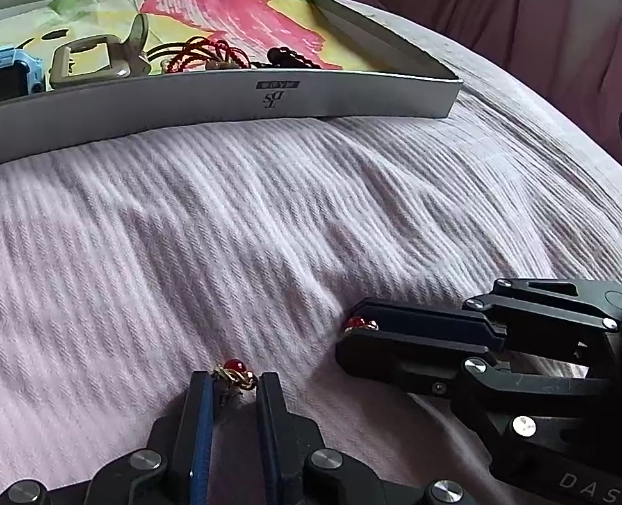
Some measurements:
**Which sits in front relative to the camera, the surface at 220,326 or the surface at 110,120?**
surface at 220,326

**Which sits in front relative to the camera, the surface at 438,276 or the surface at 514,402?**
surface at 514,402

**Which sits in front relative to the camera, the surface at 512,223 or the surface at 330,260?**
surface at 330,260

**I'm checking: the surface at 398,160 further than 40 cm from the camera?**
no

**Please compute the straight-line distance between the surface at 398,160 and the surface at 512,223. Measure in centimetres. Digits only.**
7.3

**Kindly provide the distance between the surface at 220,326 and the surface at 330,260. Measure in centimetres. Digits only.**
5.0

